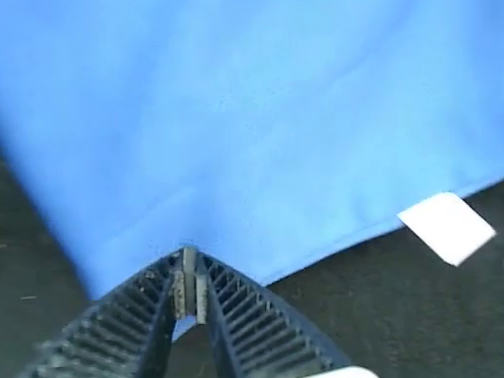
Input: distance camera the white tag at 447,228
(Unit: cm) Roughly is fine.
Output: Around 14cm.
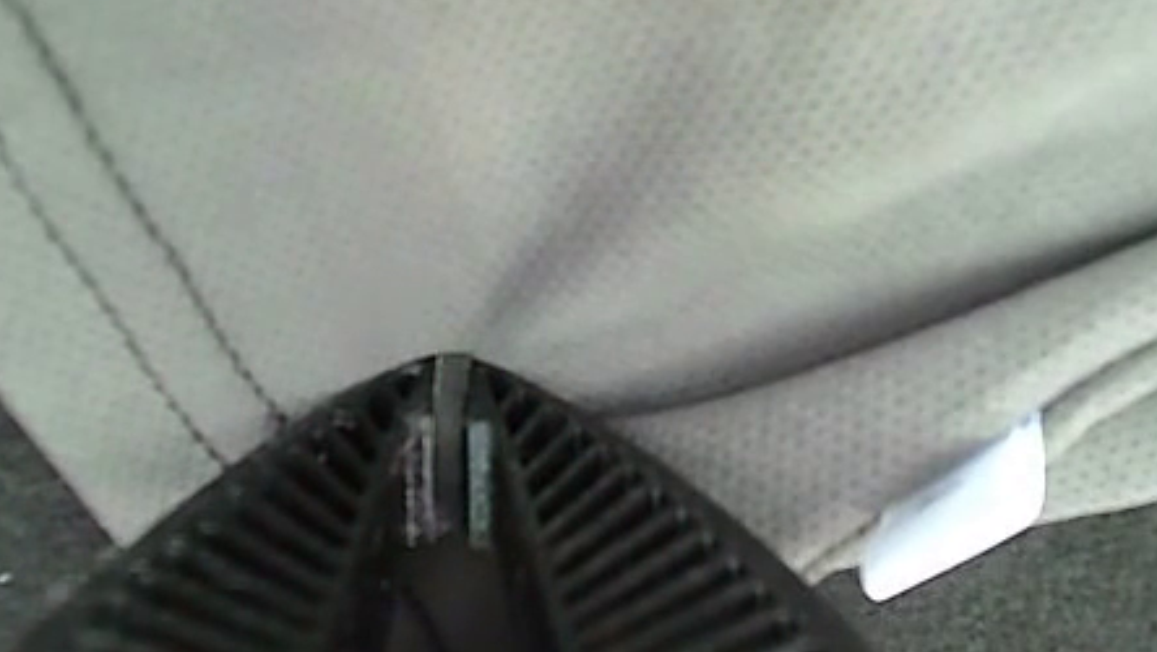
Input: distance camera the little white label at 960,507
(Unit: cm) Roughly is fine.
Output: Around 16cm.
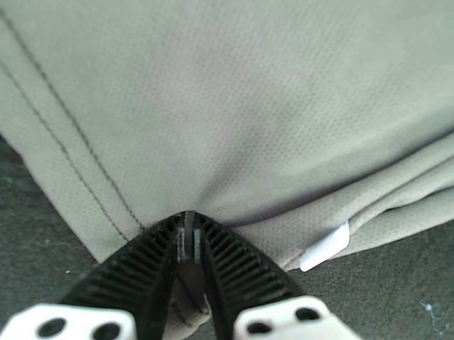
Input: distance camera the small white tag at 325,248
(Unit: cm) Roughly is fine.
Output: Around 15cm.
